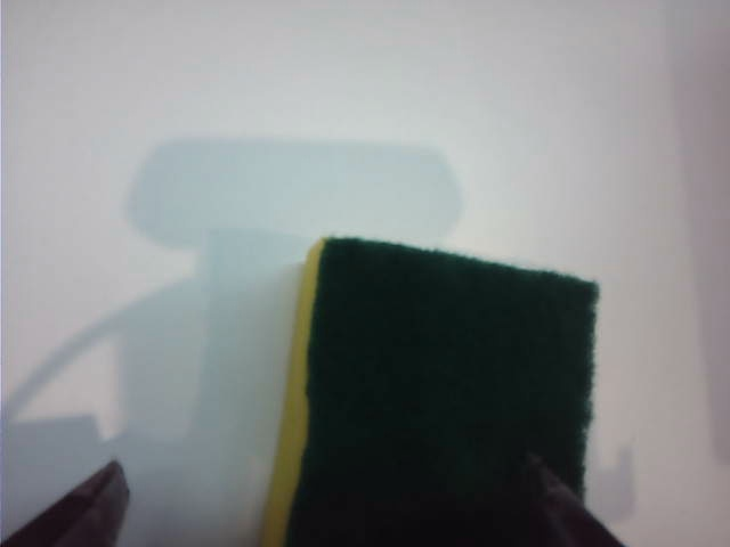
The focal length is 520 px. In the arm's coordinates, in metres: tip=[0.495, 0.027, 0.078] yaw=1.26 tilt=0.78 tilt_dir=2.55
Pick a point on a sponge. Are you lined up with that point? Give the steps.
Sponge: pixel (445, 389)
Spot straight below the gripper: (315, 474)
Gap right in the picture: about 0.027 m
Gap up in the picture: about 0.017 m
Picture right, in the arm's axes = (cos(yaw), sin(yaw)) = (cos(1.26), sin(1.26)) = (0.306, 0.952)
Picture up, in the arm's axes = (-sin(yaw), cos(yaw)) = (-0.952, 0.306)
Move = gap right * picture right + gap up * picture up = 0.027 * (0.306, 0.952) + 0.017 * (-0.952, 0.306) = (-0.008, 0.031) m
Goal = tip + move = (0.495, 0.027) + (-0.008, 0.031) = (0.487, 0.058) m
Distance to move = sqrt((-0.008)^2 + 0.031^2) = 0.032 m
Lined up (within 0.02 m)? 0.032 >= 0.02, so no
